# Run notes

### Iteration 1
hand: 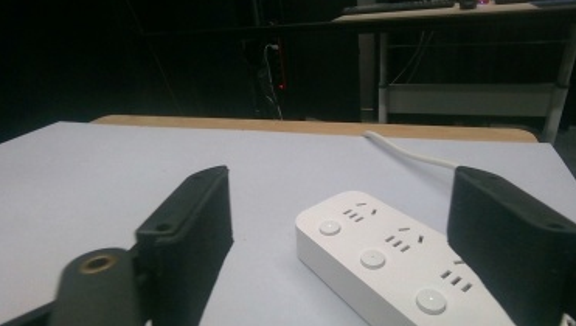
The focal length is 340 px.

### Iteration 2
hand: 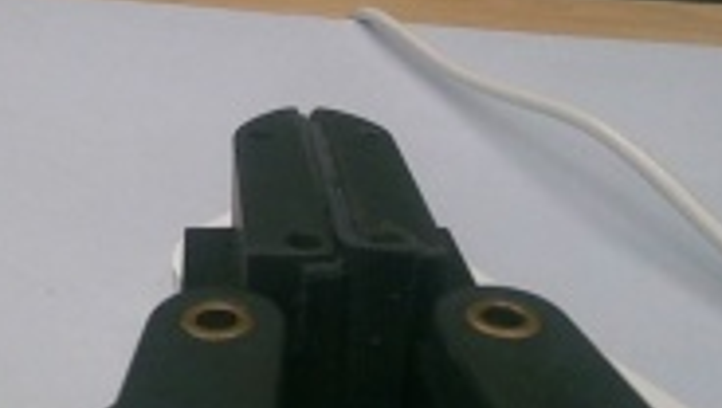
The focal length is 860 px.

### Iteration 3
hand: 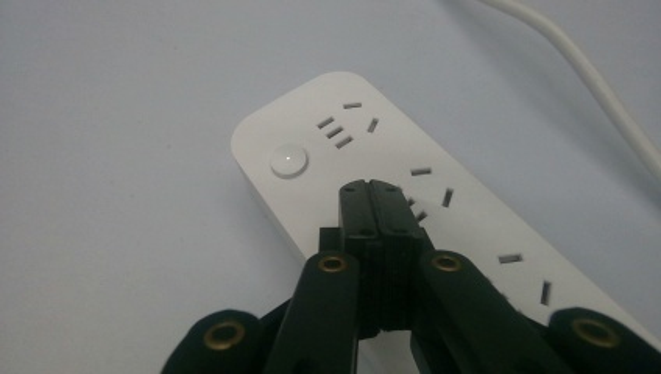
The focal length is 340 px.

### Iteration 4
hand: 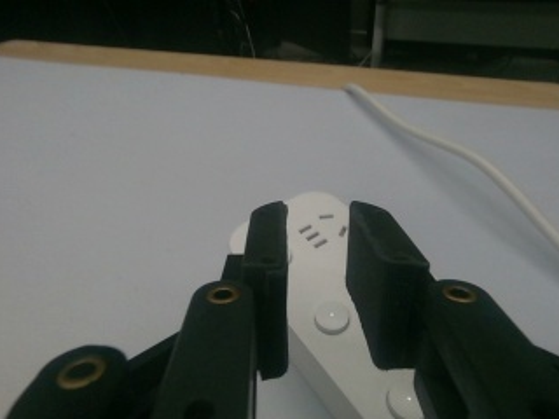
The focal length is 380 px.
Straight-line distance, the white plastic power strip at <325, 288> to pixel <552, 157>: 22 cm.
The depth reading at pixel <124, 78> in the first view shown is 148 cm.
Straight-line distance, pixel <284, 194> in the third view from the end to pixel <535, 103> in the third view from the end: 27 cm.
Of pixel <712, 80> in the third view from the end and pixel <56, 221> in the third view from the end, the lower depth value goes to pixel <56, 221> in the third view from the end.
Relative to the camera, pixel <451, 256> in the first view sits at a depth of 20 cm.
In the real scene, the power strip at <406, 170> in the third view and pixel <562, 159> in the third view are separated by 9 cm, point to point.
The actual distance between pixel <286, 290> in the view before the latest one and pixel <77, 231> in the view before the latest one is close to 11 cm.
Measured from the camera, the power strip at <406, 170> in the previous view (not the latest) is 13 cm away.
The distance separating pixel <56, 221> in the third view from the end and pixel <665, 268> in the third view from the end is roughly 21 cm.
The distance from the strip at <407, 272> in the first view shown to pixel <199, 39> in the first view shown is 138 cm.
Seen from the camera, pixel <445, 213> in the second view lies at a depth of 33 cm.
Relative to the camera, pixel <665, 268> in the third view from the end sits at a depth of 31 cm.
